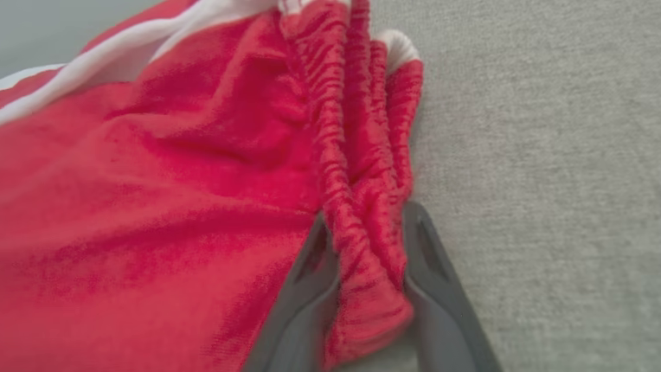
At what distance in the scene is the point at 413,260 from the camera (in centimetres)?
7.9

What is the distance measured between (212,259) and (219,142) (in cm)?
3.3

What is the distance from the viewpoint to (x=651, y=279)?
80mm

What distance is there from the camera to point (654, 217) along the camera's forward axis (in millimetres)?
87

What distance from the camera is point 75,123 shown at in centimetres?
15.1

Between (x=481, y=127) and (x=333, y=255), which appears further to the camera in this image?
(x=481, y=127)

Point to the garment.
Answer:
(69,221)

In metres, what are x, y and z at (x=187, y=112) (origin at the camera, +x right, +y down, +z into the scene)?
(-0.042, -0.021, 0.128)

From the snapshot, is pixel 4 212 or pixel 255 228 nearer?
pixel 255 228

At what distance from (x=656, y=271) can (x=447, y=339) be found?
0.167 feet

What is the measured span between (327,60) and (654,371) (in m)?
0.090

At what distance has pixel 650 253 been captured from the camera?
83mm

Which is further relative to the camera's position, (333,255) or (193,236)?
(193,236)

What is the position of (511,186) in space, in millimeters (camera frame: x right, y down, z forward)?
(45, 0, 103)

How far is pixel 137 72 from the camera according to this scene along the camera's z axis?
14.6cm

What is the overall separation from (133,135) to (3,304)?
54 millimetres

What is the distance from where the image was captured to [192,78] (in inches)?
4.94

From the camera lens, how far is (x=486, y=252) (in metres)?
0.094
